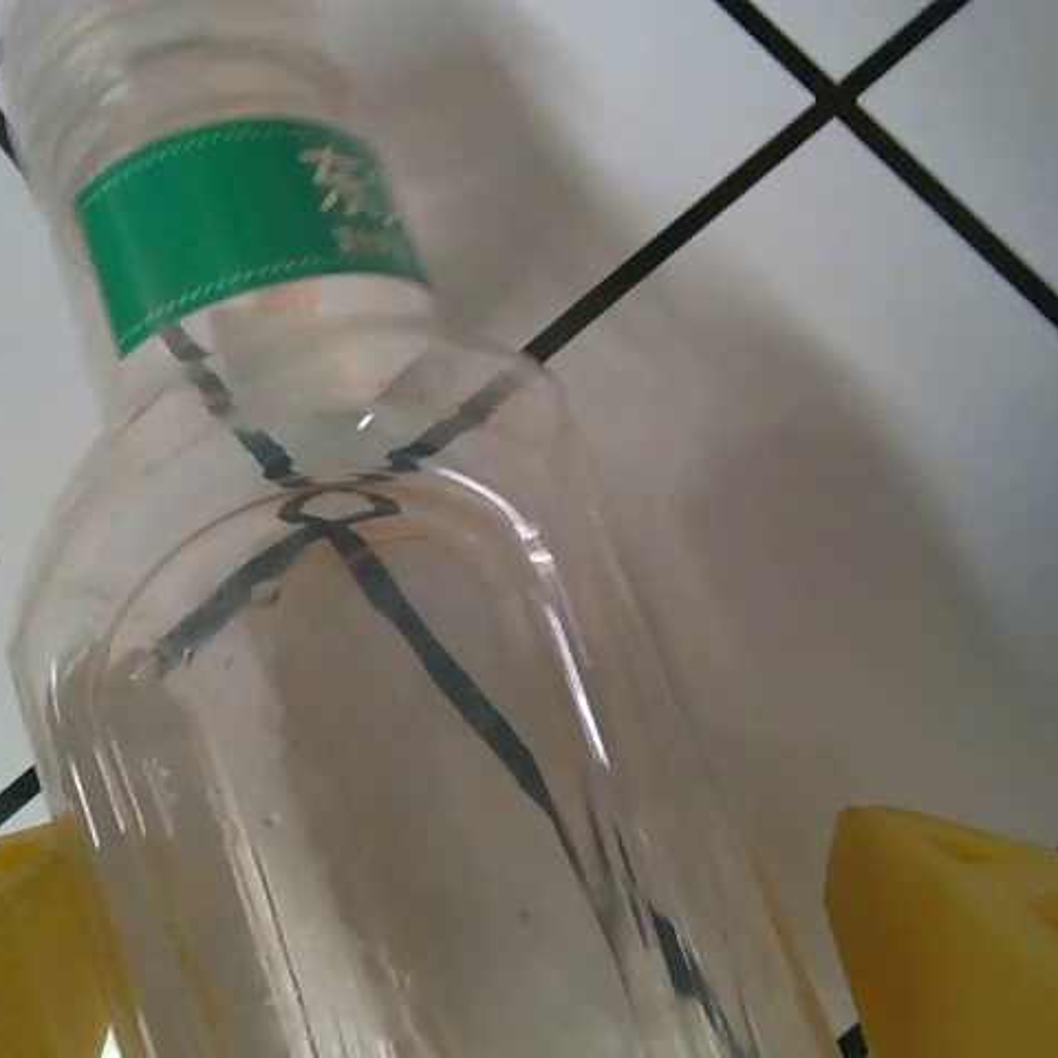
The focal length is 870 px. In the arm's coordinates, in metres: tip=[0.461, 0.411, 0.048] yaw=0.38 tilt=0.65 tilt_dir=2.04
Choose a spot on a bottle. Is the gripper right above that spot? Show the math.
Bottle: at (366, 748)
Where the gripper would land: (494, 823)
Offset right in the picture: about -0.017 m
Offset up in the picture: about 0.011 m
Picture right, in the arm's axes = (cos(yaw), sin(yaw)) = (cos(0.38), sin(0.38)) = (0.929, 0.371)
Picture up, in the arm's axes = (-sin(yaw), cos(yaw)) = (-0.371, 0.929)
Move = offset right * picture right + offset up * picture up = -0.017 * (0.929, 0.371) + 0.011 * (-0.371, 0.929) = (-0.020, 0.004) m
Target = tip + move = (0.461, 0.411) + (-0.020, 0.004) = (0.441, 0.415) m
Distance to move = sqrt((-0.020)^2 + 0.004^2) = 0.02040 m
Lined up (within 0.02 m)? 0.02040 >= 0.02, so no
